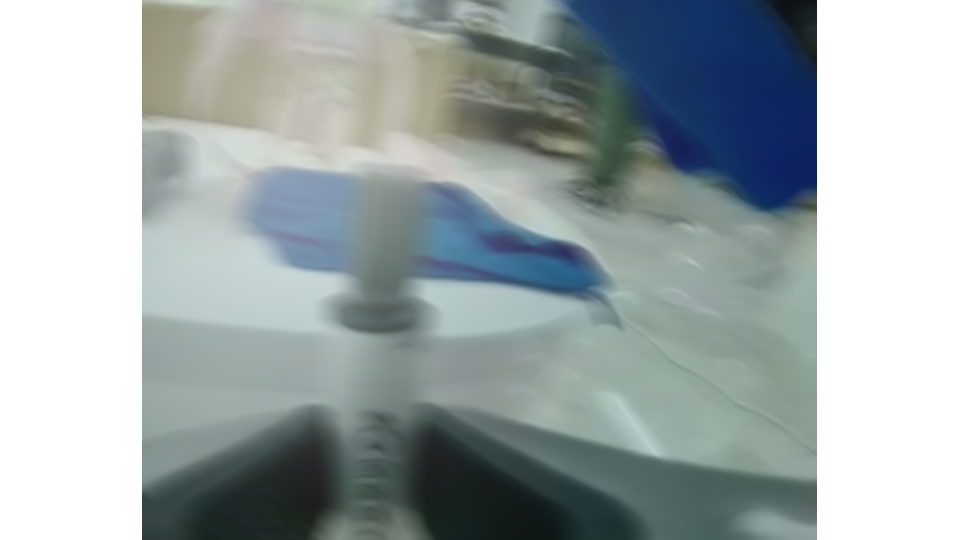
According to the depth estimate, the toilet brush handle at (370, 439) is 9.1 cm from the camera.
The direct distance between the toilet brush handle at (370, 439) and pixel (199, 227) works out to 21.8 cm.
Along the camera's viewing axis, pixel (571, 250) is 35.7 cm out.
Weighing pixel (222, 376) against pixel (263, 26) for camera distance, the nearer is pixel (222, 376).
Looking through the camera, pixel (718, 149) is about 16.7 cm away.
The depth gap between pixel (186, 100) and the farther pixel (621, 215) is 211.6 cm.
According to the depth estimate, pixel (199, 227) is 21.7 cm from the camera.
